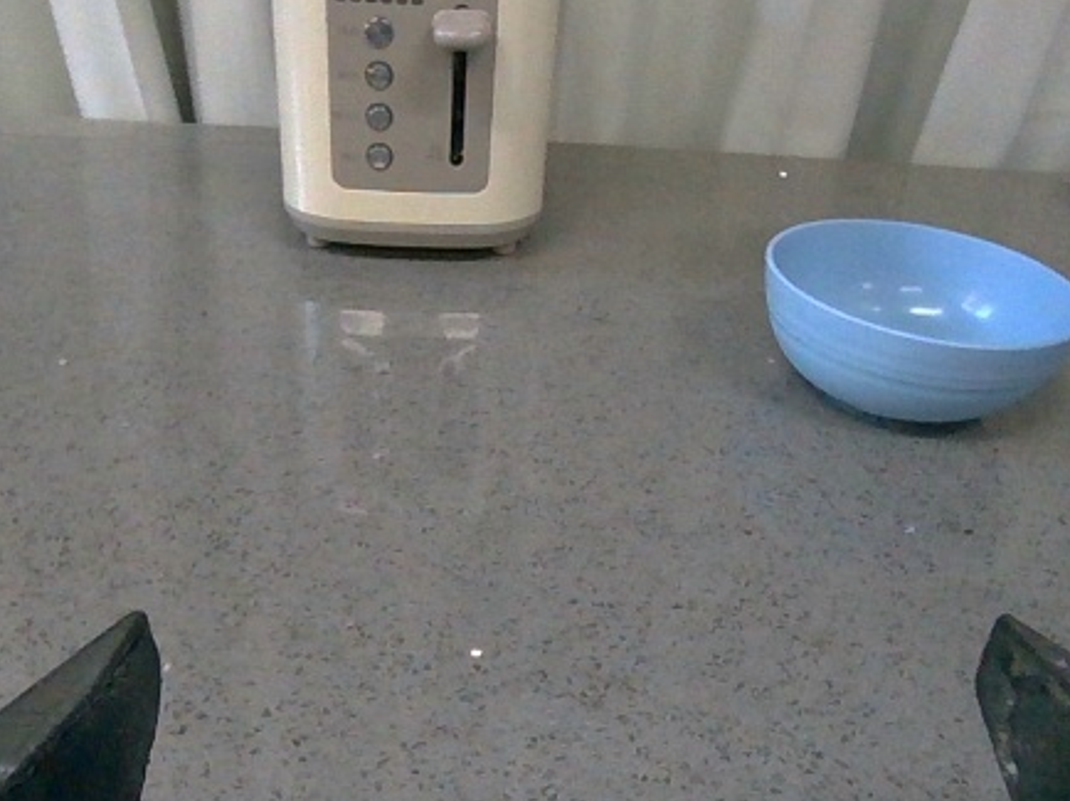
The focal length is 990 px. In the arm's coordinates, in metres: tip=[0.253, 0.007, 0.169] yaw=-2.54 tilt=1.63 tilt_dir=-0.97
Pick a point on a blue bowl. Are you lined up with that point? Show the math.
Blue bowl: pixel (898, 341)
Where the gripper would land, going straight down: below the picture
Error right in the picture ≈ 0.157 m
Error up in the picture ≈ 0.267 m
Picture right, in the arm's axes = (cos(yaw), sin(yaw)) = (cos(-2.54), sin(-2.54)) = (-0.824, -0.566)
Picture up, in the arm's axes = (-sin(yaw), cos(yaw)) = (0.566, -0.824)
Move = error right × picture right + error up × picture up = 0.157 × (-0.824, -0.566) + 0.267 × (0.566, -0.824) = (0.022, -0.309) m
New position = tip + move = (0.253, 0.007) + (0.022, -0.309) = (0.275, -0.302) m
Distance to move = √(0.022² + (-0.309)²) = 0.310 m
Lined up (within 0.02 m)? 0.310 ≥ 0.02, so no
